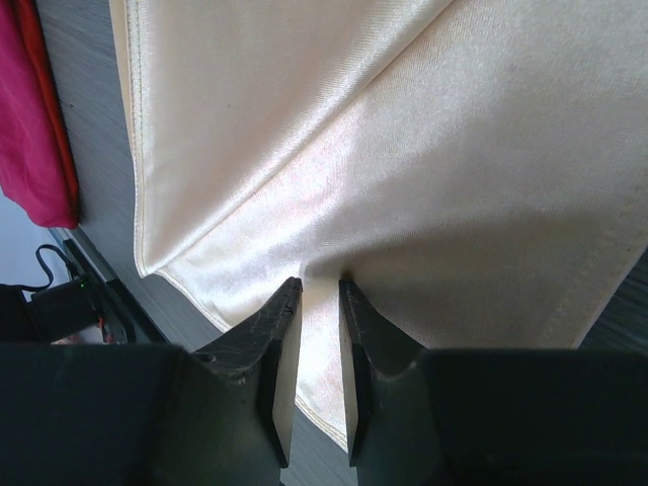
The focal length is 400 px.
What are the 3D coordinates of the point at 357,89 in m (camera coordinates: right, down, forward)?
(0.010, -0.047, 0.120)

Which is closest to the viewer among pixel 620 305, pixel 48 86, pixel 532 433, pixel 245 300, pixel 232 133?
pixel 532 433

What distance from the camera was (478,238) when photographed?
0.110m

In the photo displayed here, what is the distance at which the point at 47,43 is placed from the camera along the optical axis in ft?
1.084

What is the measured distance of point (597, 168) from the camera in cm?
8.5

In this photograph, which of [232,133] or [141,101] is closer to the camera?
[232,133]

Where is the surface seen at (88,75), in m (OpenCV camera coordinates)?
(-0.174, -0.123, 0.288)

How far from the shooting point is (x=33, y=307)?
43.4 centimetres

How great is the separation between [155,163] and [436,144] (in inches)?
7.05

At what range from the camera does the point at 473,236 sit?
0.362 feet

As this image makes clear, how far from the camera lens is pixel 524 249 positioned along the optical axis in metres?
0.102

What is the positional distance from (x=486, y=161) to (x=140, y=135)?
0.201 meters

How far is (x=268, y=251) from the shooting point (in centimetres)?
18.4

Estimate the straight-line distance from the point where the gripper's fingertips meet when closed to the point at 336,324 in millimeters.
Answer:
26

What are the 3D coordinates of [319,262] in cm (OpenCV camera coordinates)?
(-0.2, 0.8, 16.1)

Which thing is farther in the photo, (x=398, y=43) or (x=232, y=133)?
(x=232, y=133)

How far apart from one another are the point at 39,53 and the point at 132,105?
191 mm

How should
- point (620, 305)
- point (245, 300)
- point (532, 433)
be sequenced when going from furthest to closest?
point (245, 300), point (620, 305), point (532, 433)

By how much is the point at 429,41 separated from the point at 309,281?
10.3 centimetres

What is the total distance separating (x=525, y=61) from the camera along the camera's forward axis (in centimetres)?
8.7

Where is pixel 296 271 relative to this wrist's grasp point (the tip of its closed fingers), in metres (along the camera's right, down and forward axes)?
(-0.010, -0.005, 0.024)

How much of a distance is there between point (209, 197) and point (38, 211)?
324 millimetres

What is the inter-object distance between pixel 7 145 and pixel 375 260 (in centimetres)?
48.0

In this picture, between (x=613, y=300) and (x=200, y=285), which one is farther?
(x=200, y=285)

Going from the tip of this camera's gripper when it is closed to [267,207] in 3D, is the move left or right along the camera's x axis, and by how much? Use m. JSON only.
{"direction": "left", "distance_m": 0.022}

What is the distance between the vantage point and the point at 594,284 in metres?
0.093

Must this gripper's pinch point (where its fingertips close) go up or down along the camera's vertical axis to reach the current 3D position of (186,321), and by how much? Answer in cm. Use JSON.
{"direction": "down", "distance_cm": 4.2}
